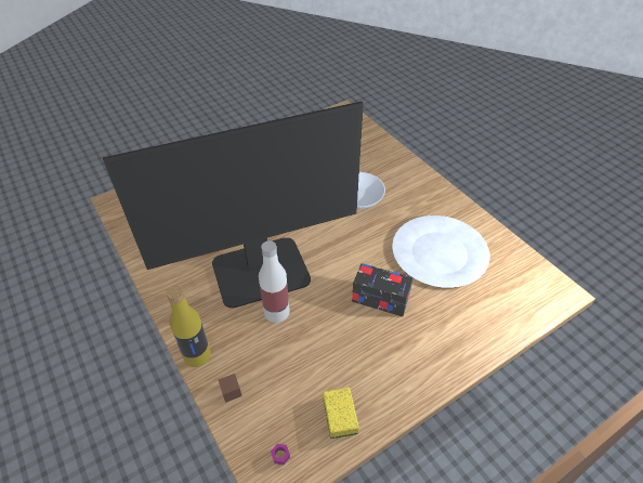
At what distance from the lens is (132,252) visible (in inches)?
52.99

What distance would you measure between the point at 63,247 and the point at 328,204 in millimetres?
1889

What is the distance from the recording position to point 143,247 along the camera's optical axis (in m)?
1.099

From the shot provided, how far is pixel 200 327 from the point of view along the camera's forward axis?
1.055 meters

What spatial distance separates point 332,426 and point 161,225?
530 millimetres

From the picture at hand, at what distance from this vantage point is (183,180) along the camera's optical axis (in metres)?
1.013

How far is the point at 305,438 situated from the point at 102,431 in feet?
4.146

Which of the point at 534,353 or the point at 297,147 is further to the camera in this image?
the point at 534,353

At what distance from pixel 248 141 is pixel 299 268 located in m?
0.402

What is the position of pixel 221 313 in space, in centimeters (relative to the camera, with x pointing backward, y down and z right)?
(-121.8, 16.9, -23.5)

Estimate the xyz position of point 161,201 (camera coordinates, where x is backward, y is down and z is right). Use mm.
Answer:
(-1031, -79, -318)

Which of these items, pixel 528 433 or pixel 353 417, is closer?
pixel 353 417

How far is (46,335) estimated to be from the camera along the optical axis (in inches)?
87.83

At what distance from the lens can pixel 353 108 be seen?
1.036m

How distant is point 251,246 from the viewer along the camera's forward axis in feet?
4.035

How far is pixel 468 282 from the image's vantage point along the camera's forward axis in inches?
49.47

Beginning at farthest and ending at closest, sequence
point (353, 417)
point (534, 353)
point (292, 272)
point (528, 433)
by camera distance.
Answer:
point (534, 353) → point (528, 433) → point (292, 272) → point (353, 417)

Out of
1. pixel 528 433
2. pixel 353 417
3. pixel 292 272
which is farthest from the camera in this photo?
pixel 528 433

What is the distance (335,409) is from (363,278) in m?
0.304

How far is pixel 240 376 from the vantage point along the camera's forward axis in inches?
43.68

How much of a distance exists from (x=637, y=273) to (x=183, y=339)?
2.241 m

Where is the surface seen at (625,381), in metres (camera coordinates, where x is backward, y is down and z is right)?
(-2.074, 0.556, 1.204)
